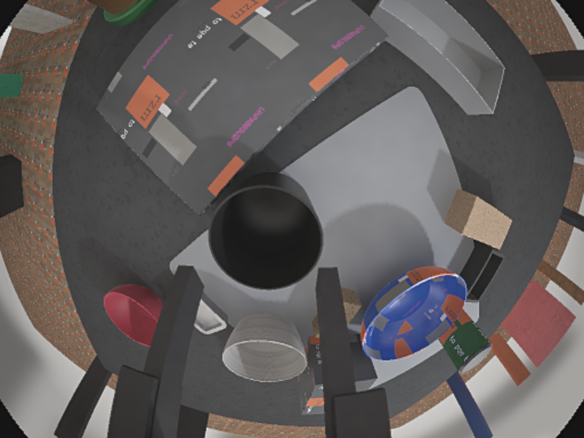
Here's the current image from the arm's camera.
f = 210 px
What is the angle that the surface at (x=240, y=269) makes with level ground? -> 90 deg
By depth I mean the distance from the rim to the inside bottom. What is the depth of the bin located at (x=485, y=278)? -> 0.03 metres
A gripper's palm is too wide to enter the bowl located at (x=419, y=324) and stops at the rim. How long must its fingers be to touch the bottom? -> 0.05 metres
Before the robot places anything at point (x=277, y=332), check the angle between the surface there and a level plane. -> 82 deg
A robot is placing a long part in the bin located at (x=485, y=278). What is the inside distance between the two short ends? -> 0.08 metres
